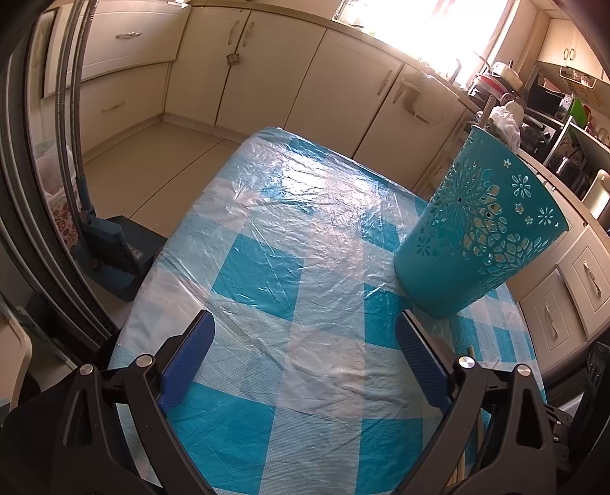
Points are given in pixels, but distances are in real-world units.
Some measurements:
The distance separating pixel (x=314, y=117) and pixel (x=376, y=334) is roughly 1074 mm.
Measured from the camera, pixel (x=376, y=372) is 142 mm away.
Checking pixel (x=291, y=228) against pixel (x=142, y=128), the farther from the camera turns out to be pixel (x=142, y=128).
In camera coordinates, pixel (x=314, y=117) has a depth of 990 mm.
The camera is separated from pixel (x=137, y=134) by 922 mm.
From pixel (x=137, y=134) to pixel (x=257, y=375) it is 1372 mm.
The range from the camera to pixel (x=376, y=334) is 164 mm.
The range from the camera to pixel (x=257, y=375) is 115 mm.
